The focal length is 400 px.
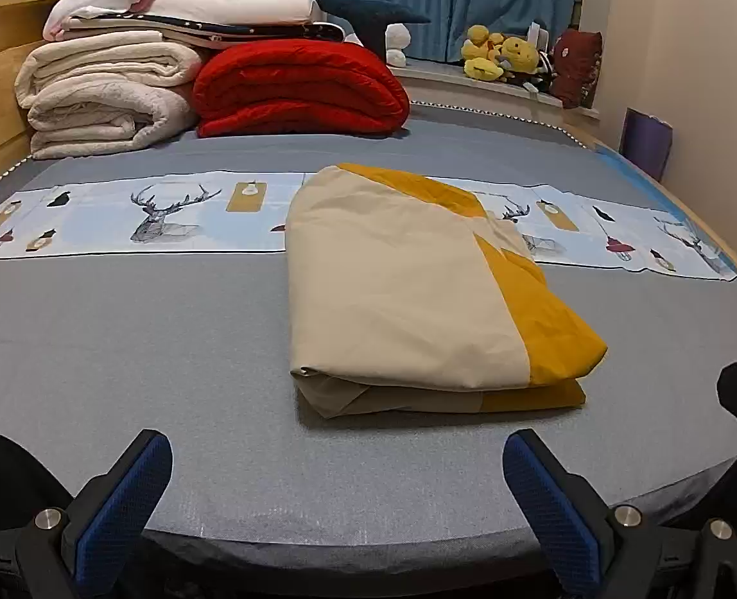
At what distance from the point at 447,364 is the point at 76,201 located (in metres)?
0.786

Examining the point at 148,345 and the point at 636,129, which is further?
the point at 636,129

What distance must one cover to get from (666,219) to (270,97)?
1.104m

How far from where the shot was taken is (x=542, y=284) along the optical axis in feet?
1.423

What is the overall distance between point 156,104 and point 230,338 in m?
0.773

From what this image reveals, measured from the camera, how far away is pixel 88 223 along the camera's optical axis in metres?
0.571

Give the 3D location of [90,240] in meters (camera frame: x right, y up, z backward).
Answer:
(-0.453, 0.103, -0.528)

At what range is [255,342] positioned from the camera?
1.308 ft

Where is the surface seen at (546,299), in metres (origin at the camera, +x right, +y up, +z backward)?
(0.181, 0.001, -0.376)

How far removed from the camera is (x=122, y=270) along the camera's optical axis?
1.551 ft

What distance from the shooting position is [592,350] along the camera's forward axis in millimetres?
326

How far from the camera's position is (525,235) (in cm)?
64.8

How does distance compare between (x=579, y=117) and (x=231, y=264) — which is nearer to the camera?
(x=231, y=264)

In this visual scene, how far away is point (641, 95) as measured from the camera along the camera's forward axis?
1237mm

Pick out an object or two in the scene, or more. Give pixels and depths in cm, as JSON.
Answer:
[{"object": "deer-print strip", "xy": [134, 216], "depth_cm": 59.4}, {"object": "red quilt", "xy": [301, 86], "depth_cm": 88.3}, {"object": "grey bed", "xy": [82, 344], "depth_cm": 36.1}]

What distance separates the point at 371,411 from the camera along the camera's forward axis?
33.2 centimetres

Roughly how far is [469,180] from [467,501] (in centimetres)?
69.5

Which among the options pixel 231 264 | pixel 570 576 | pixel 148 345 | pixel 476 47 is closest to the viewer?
pixel 570 576
